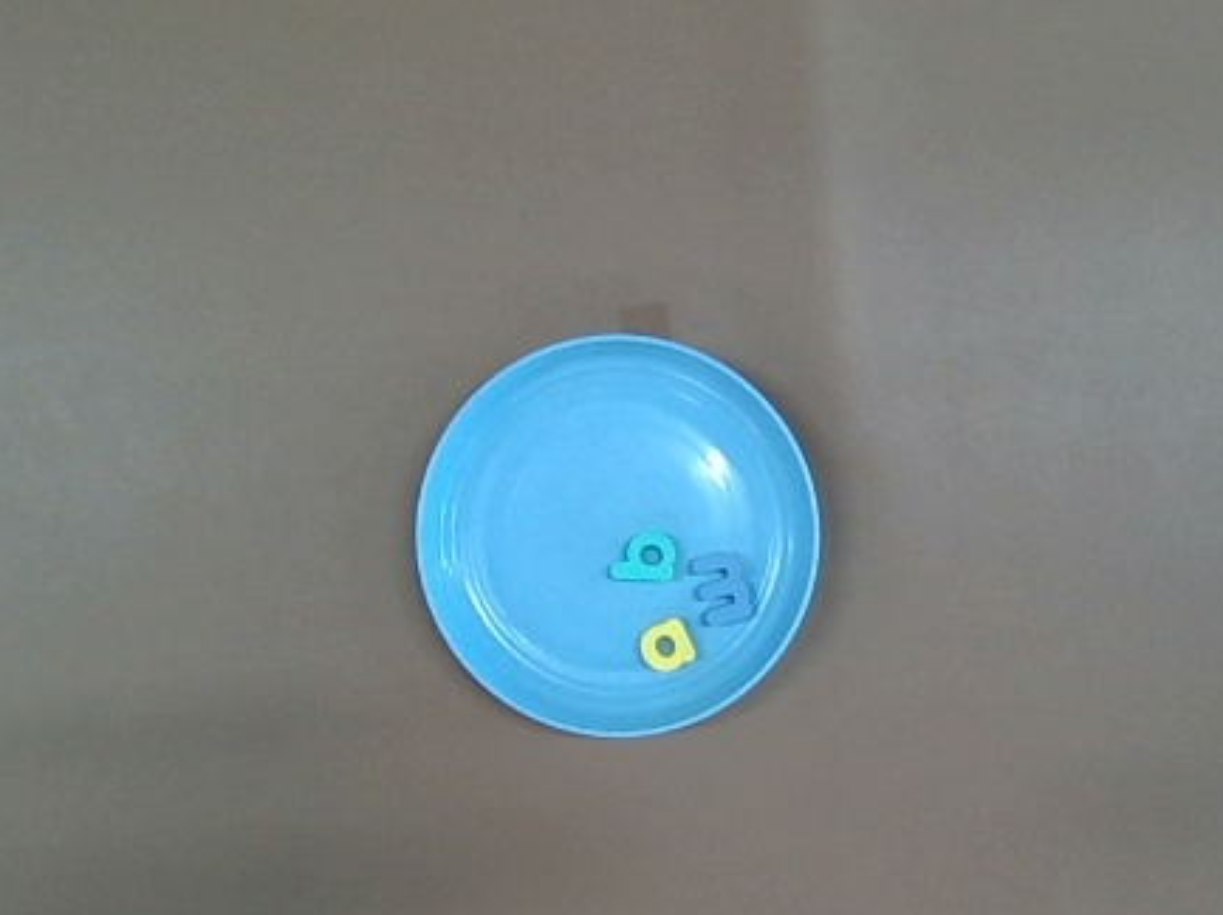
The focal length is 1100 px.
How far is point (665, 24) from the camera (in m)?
0.540
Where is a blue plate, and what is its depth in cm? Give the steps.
Pixel: (614, 441)
Endpoints: (416, 536), (817, 536)
Span in pixels = 817 - 416 = 401 px
Physical span ≈ 19.8 cm
Depth = focal length · physical span / span in pixels = 1100 · 19.8 / 401 = 54.3 cm
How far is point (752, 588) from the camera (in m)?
0.559
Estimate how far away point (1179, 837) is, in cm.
58.7
